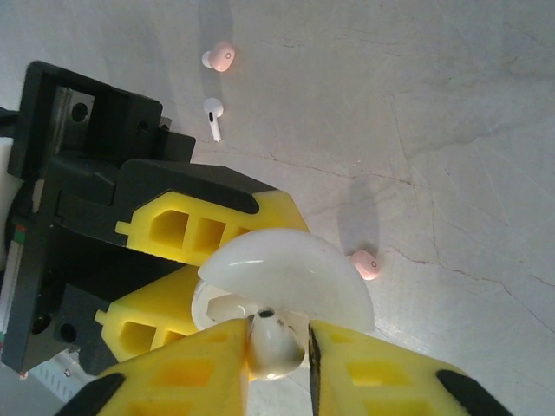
object width the pink earbud at (218, 58) (cm): 2.2
camera depth of the white earbud at (212, 104) (cm): 26.3
Euclidean distance the pink earbud at (218, 58) to the white earbud at (212, 104) (cm): 3.3
the pink earbud at (218, 58) observed depth (cm): 24.9
